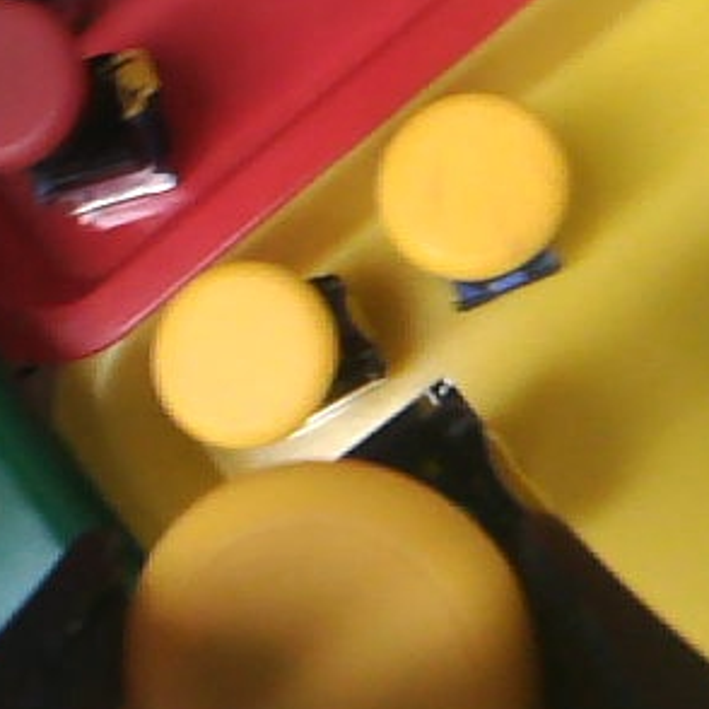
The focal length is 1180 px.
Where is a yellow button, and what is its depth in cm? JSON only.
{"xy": [471, 174], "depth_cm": 23.6}
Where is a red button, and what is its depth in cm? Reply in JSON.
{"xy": [1, 78], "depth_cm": 25.1}
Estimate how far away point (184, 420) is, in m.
0.237
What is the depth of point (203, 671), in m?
0.096
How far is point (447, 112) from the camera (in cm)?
23.9
